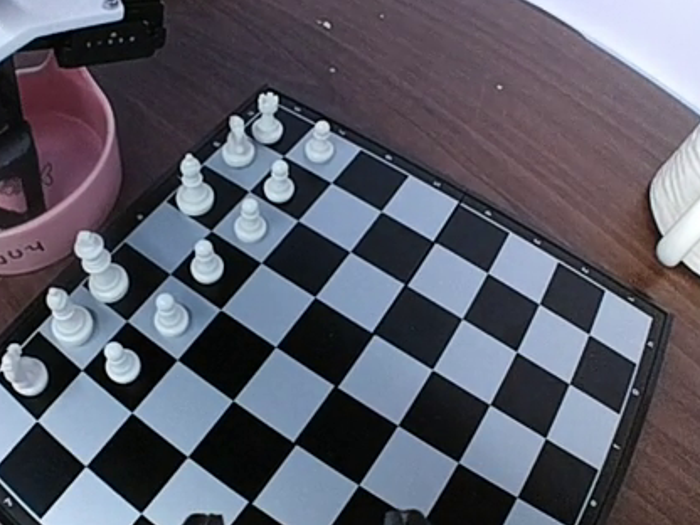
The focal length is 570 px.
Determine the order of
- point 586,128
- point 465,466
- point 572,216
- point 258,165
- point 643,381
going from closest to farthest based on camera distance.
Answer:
point 465,466
point 643,381
point 258,165
point 572,216
point 586,128

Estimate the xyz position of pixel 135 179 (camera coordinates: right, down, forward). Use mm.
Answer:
(-124, -48, 313)

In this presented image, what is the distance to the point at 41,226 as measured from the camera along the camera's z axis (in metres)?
0.252

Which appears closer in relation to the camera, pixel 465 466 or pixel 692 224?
pixel 465 466

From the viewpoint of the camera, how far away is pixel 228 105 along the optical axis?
35.3 cm

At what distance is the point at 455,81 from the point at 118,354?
0.968 ft

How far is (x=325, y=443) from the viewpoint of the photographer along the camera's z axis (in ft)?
0.770

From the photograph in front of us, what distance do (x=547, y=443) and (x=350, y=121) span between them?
225mm

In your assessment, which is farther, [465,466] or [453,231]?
[453,231]

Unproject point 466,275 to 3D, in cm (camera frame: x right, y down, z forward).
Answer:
(6.0, 0.7, 28.8)

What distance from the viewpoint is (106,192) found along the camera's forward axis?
285 mm

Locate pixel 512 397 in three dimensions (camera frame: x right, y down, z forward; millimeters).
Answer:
(76, 63, 256)

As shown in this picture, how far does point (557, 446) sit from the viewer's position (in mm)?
245

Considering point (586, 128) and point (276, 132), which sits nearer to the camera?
point (276, 132)

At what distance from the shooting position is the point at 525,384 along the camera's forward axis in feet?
0.854

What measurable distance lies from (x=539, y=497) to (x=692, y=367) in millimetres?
139

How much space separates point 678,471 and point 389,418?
0.550ft

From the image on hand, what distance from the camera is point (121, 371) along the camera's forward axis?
0.230 m

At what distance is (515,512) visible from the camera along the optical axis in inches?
8.94

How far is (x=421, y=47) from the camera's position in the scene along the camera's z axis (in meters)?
0.410

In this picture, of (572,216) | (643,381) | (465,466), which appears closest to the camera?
(465,466)

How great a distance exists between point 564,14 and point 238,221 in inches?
15.33

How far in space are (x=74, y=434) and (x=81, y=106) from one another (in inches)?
7.87
